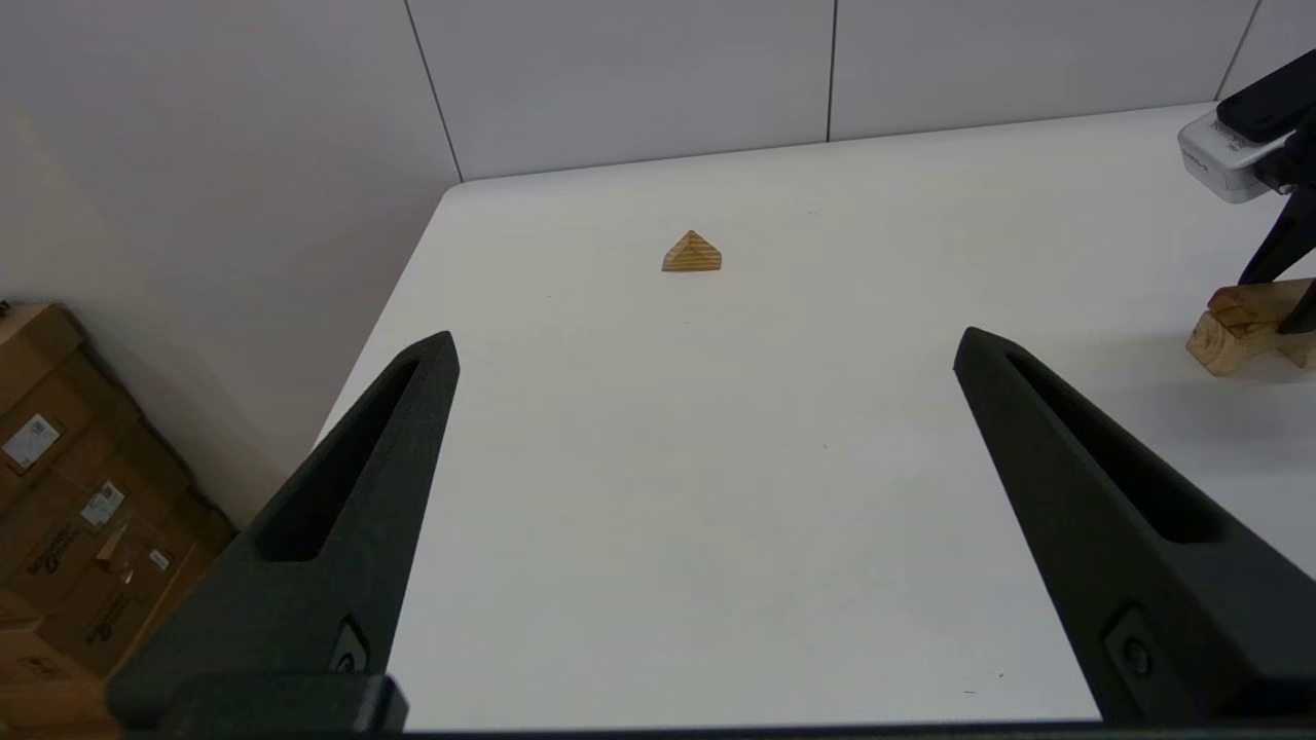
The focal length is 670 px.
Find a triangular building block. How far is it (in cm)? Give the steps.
Pixel: (692, 254)
Edge pixels: (668, 251), (719, 251)
Size in pixels = 719 - 668 = 51 px
Actual size ≈ 4.1 cm
Distance = focal length * actual size / size in pixels = 670 * 4.1 / 51 = 53.9 cm
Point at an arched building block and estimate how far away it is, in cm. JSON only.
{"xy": [1217, 348], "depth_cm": 38.5}
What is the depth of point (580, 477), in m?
0.388
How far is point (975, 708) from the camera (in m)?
0.273
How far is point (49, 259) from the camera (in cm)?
84.4
